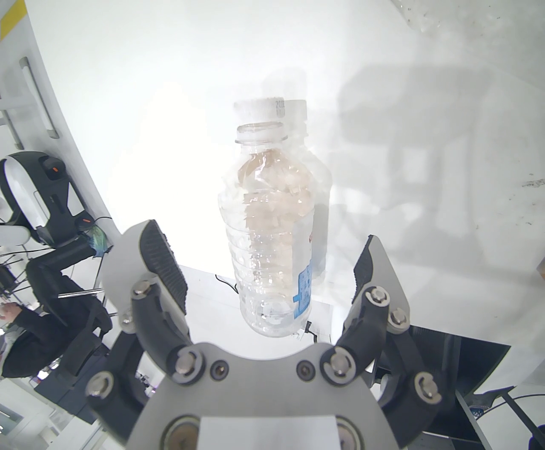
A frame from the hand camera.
### For a two-finger grasp, how wide is the white cap at (258,110) (mm)? Answer in JSON.
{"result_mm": 16}

### Looking at this photo, what's the depth of the white cap at (258,110) (mm)? Answer in JSON.
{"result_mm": 139}

